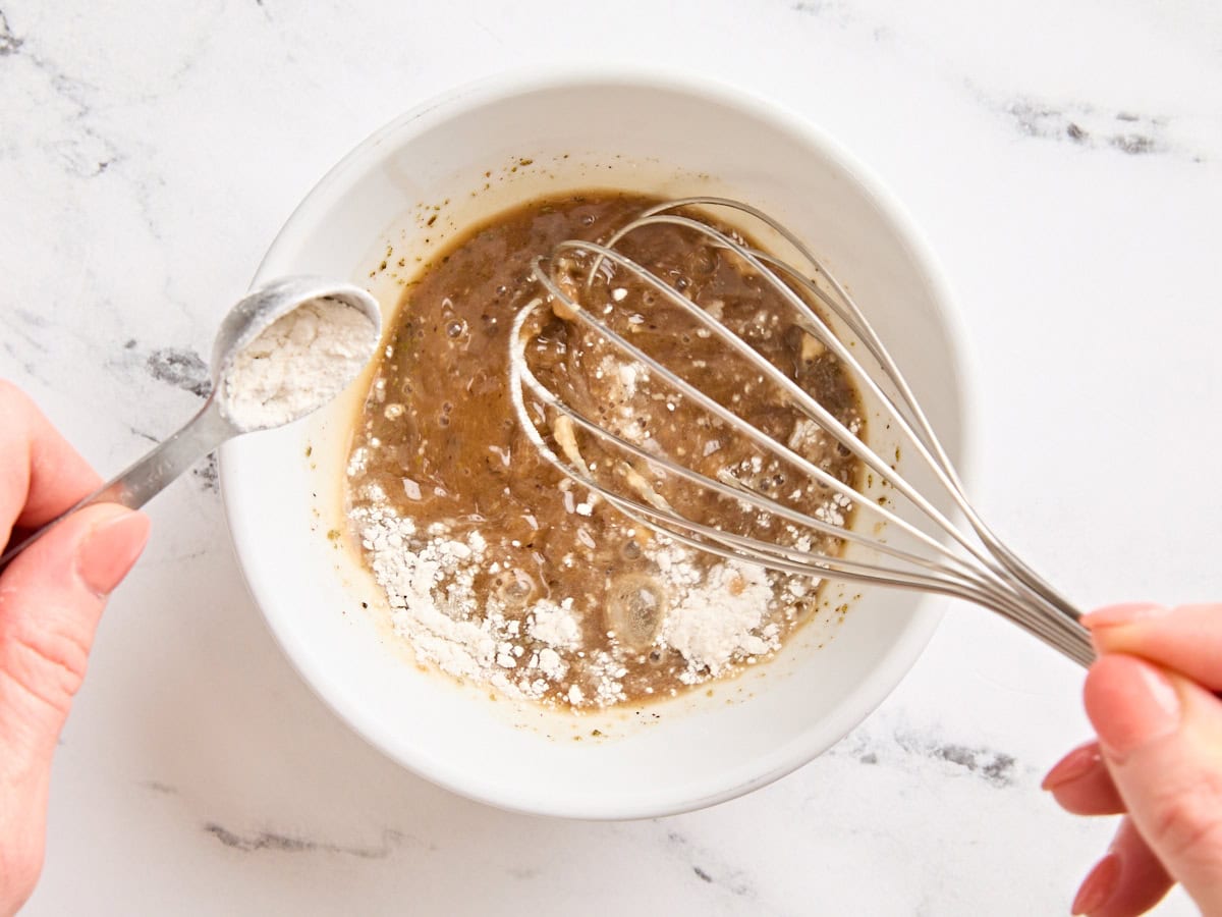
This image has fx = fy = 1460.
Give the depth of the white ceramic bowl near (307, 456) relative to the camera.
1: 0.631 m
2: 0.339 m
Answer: 2: 0.339 m
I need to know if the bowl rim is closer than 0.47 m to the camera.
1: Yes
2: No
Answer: 1: Yes
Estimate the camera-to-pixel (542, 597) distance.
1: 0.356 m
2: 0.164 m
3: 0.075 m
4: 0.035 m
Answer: 1: 0.356 m
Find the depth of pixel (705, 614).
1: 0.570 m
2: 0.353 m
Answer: 2: 0.353 m
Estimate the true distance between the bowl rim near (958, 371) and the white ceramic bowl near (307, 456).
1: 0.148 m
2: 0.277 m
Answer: 1: 0.148 m
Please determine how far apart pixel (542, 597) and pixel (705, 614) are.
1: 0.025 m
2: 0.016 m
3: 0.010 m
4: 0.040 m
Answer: 4: 0.040 m
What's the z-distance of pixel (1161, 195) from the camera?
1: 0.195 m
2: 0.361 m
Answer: 2: 0.361 m
